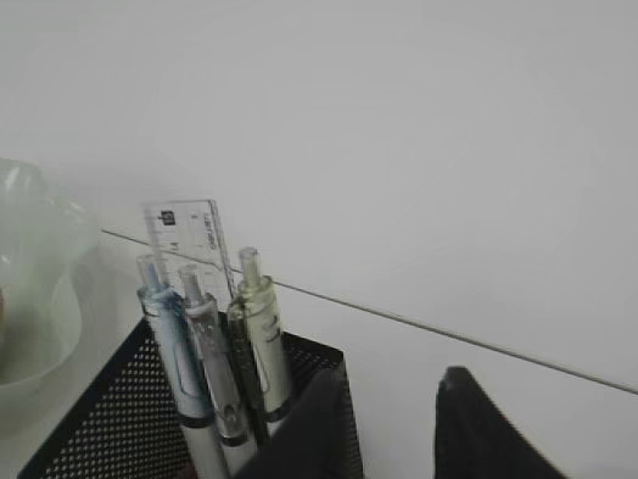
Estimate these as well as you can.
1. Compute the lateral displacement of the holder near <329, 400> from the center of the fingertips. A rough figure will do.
Left 1 cm
